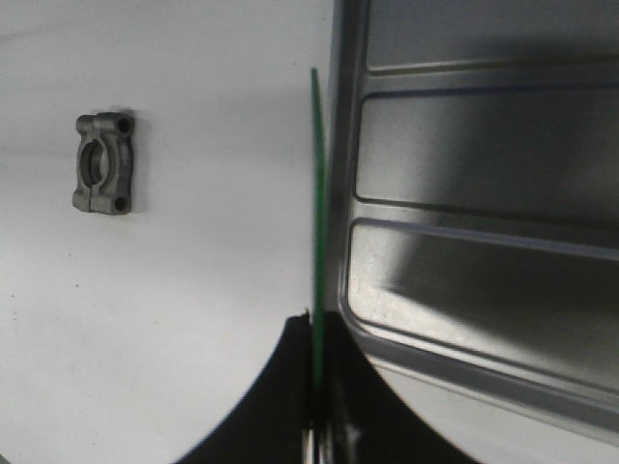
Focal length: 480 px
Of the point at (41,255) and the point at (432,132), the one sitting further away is the point at (41,255).
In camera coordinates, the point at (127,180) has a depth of 250 millimeters.
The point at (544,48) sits 133 millimeters from the camera.
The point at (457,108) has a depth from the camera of 147 millimeters.
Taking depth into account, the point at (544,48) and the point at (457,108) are 27 millimeters apart.
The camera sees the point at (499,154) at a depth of 141 millimeters.
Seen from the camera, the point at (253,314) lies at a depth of 207 millimeters.
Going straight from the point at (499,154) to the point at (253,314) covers 120 millimeters.
